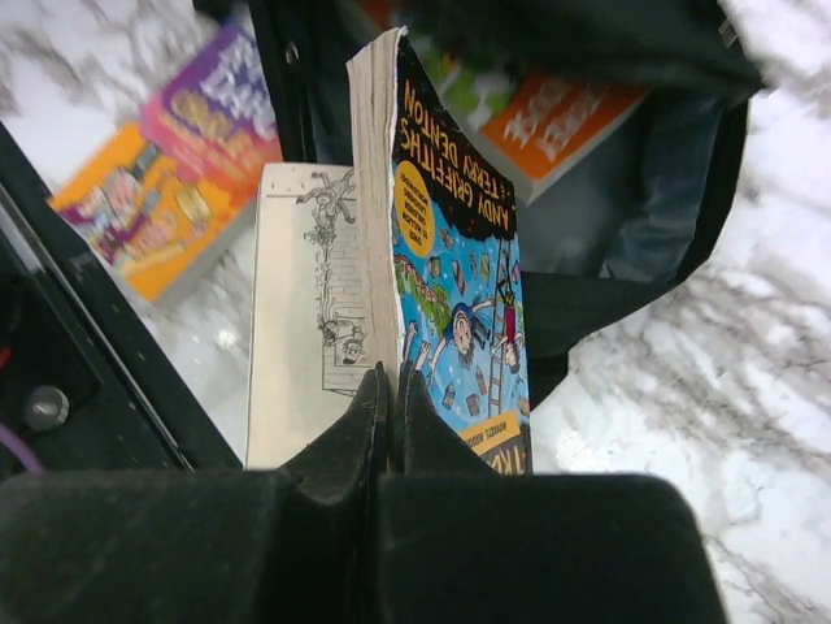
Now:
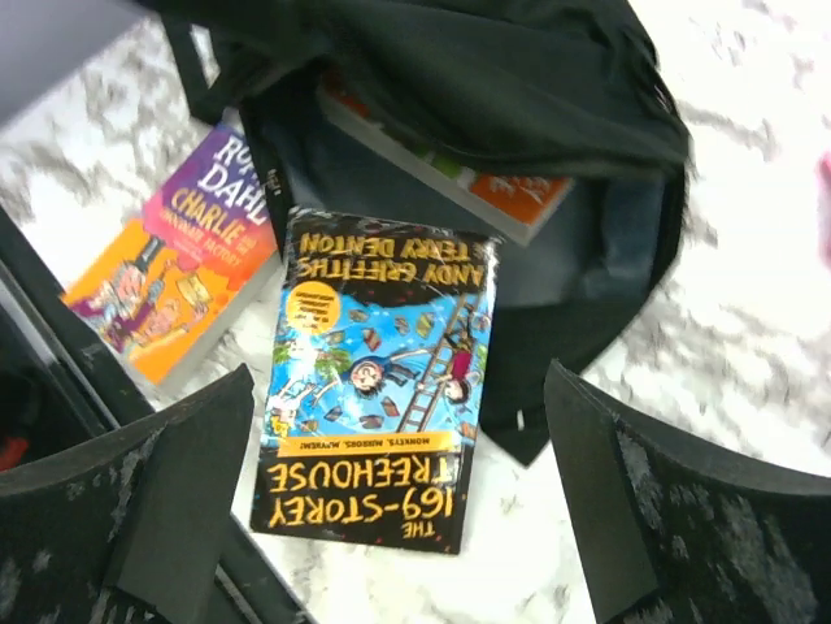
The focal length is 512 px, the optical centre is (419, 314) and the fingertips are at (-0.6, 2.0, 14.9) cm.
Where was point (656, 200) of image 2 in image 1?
[708, 140]
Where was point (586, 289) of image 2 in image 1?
[622, 237]
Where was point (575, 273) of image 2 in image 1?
[611, 221]
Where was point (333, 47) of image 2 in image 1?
out of view
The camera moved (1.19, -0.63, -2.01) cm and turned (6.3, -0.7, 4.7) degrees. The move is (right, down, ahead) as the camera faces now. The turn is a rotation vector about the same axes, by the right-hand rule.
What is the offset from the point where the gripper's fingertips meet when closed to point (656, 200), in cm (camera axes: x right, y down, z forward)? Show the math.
Same point in image 1: (708, 140)
Lens distortion: small
With the camera's turn undone = (708, 140) rotated by (-6.3, 0.7, -4.7) degrees = (694, 177)
Disparity in x = 694 − 656 = 38 px
Pixels from centre = 694 − 419 = 275 px
Depth = (focal length × move right − pixels from centre × move ahead) ÷ disparity = (512 × 1.19 − 275 × (-2.01)) ÷ 38 = (609.28 − (-552.75)) ÷ 38 = 1162.03 ÷ 38 = 30.6 cm
Right of the camera ≈ 14.3 cm
Down from the camera ≈ -6.9 cm
Offset = (right, down, depth) − fingertips = (14.3, -6.9, 30.6) − (-0.6, 2.0, 14.9) = (14.9, -8.9, 15.7) cm
Between the fingers? no
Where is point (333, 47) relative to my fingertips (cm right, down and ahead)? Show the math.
Same point in image 1: out of view, so can't triangulate
Depth by eye ≈ 22.8 cm
Right of the camera = (x − centre x) × depth ÷ focal length = (333 − 419) × 22.8 ÷ 512 = -3.8 cm
Down from the camera = (y − centre y) × depth ÷ focal length = (47 − 314) × 22.8 ÷ 512 = -11.9 cm
Offset = (right, down, depth) − fingertips = (-3.8, -11.9, 22.8) − (-0.6, 2.0, 14.9) = (-3.2, -13.9, 7.9) cm
Between the fingers? no
